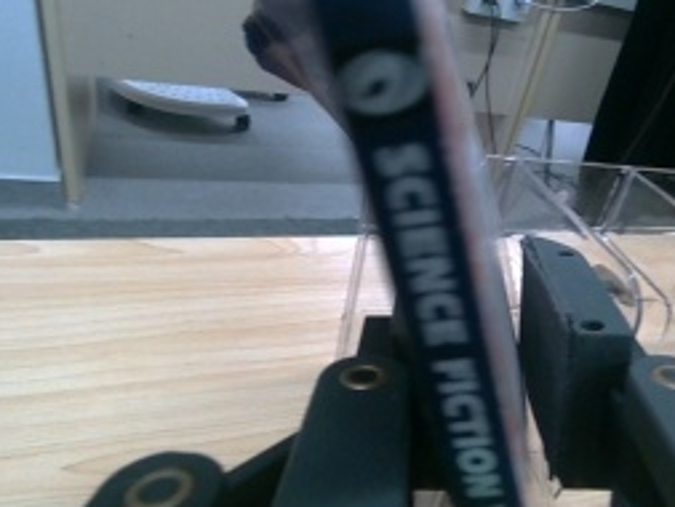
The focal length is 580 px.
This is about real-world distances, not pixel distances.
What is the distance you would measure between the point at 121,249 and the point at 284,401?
0.167 m

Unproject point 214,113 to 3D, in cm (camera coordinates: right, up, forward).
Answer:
(-36.9, 43.4, 187.3)

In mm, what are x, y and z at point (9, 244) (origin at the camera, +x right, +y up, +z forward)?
(-204, 6, 401)

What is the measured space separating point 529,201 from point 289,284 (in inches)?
7.23

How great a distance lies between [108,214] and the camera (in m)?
1.456

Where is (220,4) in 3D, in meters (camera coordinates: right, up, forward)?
(-0.248, 0.542, 1.307)

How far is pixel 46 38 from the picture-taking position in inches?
49.88

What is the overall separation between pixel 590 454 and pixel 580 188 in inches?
10.82

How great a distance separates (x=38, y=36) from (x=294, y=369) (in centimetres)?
118.2

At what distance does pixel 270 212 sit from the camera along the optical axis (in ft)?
5.141

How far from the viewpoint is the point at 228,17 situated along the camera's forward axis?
132.6 centimetres

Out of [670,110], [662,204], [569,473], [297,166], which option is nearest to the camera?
[569,473]

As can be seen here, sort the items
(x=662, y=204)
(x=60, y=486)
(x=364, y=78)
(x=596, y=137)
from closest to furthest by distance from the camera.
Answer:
(x=364, y=78), (x=60, y=486), (x=662, y=204), (x=596, y=137)

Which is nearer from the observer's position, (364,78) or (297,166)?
(364,78)

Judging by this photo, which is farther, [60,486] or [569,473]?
[60,486]

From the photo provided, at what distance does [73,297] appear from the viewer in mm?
370

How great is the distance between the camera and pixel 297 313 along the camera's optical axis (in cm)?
38.5

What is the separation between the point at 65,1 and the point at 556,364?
1.407m

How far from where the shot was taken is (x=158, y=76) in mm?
1378

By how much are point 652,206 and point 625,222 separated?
0.058 feet

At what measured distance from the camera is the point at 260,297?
393 millimetres

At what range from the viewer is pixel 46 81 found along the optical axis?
1316 mm

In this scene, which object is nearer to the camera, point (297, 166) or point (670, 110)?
point (670, 110)
